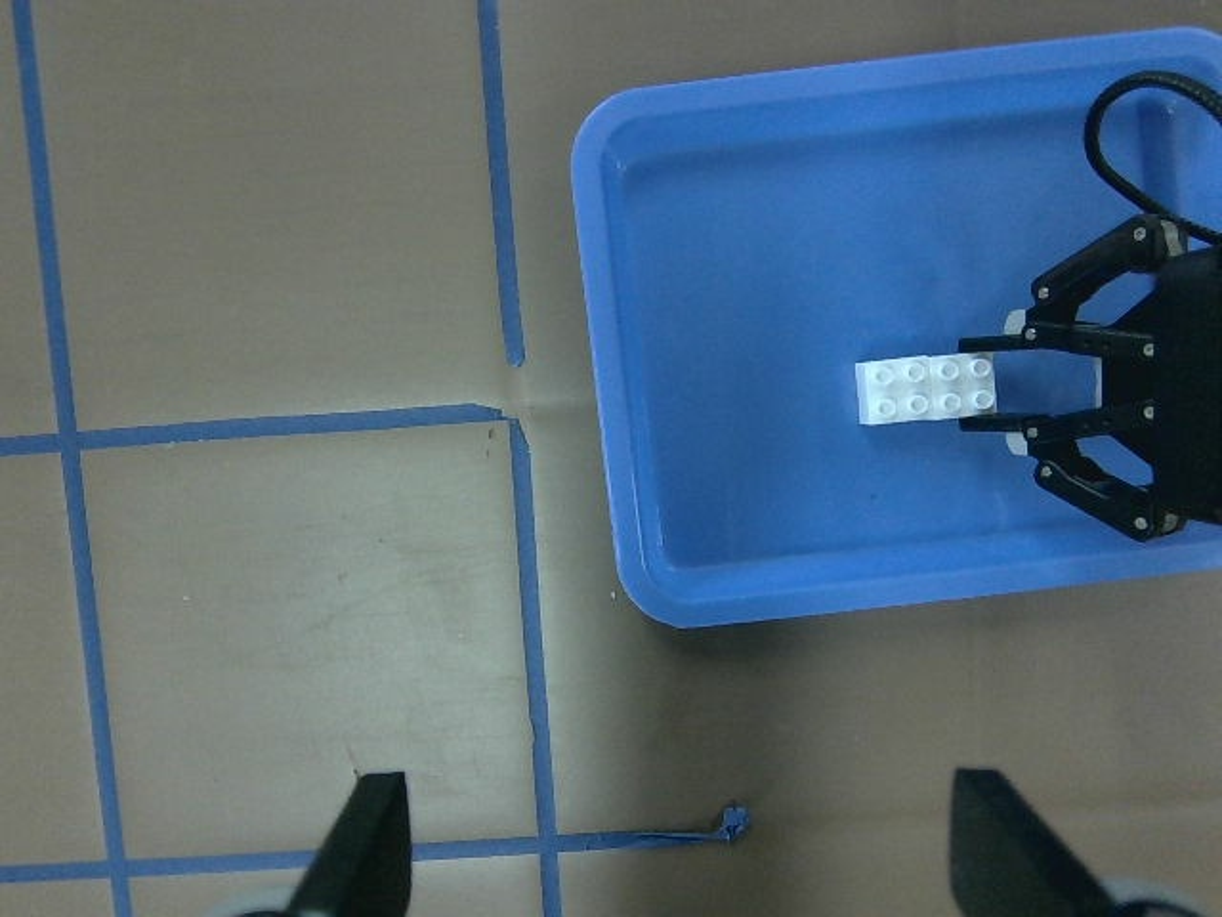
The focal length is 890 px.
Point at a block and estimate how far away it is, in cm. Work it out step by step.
Location: (927, 388)
Edge pixels: (858, 393), (993, 384)
Span in the image = √((993 - 858)² + (393 - 384)²) = 135 px
Physical span ≈ 6.8 cm
Distance from the camera = focal length · physical span / span in the image = 890 · 6.8 / 135 = 44.8 cm
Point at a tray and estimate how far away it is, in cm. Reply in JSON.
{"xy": [764, 287], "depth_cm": 46.3}
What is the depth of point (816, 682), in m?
0.481
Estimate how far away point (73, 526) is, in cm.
47.8
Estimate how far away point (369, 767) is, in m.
0.487
